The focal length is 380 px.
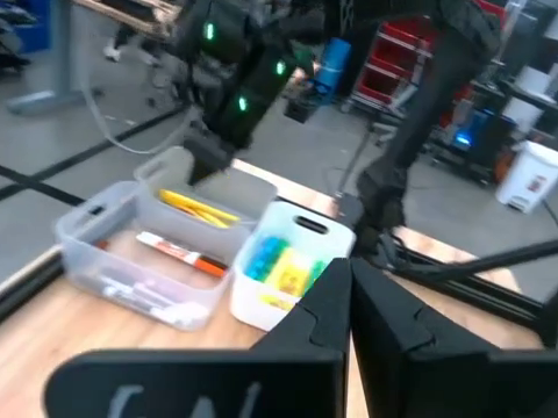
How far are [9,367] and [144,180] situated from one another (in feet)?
0.942

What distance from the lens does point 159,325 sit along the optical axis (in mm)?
458

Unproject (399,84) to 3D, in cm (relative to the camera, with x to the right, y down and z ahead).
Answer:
(126.8, -131.4, 385.0)

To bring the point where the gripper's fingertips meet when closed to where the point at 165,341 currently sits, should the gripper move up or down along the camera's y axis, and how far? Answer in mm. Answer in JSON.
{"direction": "down", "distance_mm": 132}

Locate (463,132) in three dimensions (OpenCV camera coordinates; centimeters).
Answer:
(190.6, -78.9, 371.6)

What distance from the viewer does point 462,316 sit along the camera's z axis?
2.025ft

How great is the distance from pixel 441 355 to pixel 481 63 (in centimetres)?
54.4

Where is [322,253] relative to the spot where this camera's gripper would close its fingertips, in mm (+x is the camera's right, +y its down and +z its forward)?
(51, 53, 503)

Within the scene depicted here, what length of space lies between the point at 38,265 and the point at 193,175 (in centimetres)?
20.4

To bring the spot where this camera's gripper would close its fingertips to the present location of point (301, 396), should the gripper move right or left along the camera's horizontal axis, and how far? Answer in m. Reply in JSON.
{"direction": "left", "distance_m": 0.019}

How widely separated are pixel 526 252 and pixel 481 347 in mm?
645

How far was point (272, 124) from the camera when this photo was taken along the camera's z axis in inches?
130.13

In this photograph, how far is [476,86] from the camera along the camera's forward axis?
136.04 inches

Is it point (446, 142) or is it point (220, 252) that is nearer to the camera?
point (220, 252)

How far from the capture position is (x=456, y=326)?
0.205 ft

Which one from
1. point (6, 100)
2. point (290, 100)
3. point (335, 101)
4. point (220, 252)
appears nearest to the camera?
point (220, 252)

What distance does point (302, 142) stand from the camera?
318.4 cm

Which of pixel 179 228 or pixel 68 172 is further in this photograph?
pixel 68 172

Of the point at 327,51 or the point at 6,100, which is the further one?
the point at 327,51

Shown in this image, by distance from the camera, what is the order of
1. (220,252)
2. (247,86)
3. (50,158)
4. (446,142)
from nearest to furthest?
(247,86) → (220,252) → (50,158) → (446,142)

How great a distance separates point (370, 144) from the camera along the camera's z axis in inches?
143.70

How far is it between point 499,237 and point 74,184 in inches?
114.12

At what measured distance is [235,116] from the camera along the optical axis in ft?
1.488

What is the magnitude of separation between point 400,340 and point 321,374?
0.030 metres

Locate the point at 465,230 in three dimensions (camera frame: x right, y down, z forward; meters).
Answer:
(1.427, 0.164, 2.742)

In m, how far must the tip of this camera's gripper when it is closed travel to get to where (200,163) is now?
0.395

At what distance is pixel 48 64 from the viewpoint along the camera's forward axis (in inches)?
117.09
